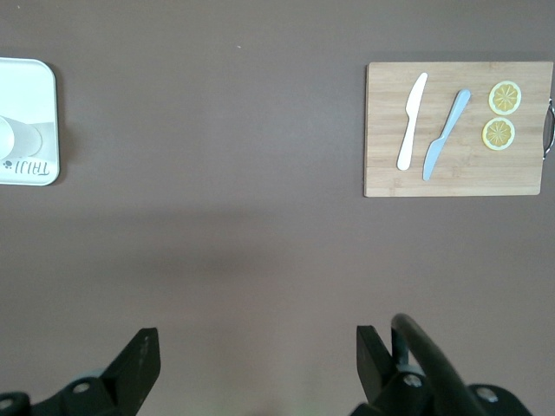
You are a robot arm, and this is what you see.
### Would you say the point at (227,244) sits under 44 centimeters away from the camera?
no

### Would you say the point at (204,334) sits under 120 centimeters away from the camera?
yes

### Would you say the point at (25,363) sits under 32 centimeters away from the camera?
no

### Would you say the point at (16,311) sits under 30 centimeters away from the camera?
no

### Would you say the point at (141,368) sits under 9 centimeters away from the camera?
no

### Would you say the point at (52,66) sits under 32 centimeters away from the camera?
no

